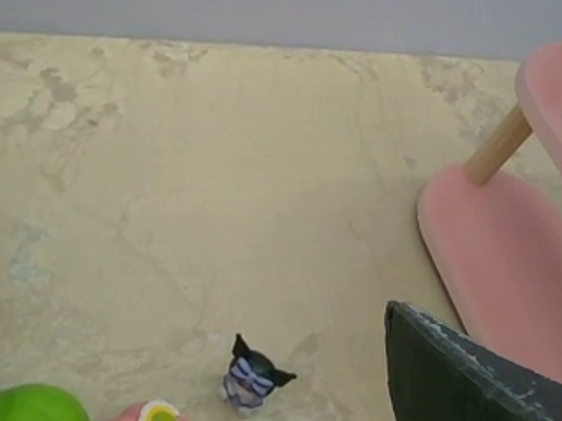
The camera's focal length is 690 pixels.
What's the depth of the spot at pixel (9, 44) in this frame? No need to be exact. Say it as you would aloud.
=> six hundred fifty-six millimetres
What's the depth of the spot at pixel (221, 148) in this frame? No need to be exact. Say it as you would aloud.
=> six hundred seventy-four millimetres
What's the depth of the spot at pixel (451, 210) in this frame? No need to be exact. Say it as you would aloud.
=> six hundred ninety-five millimetres
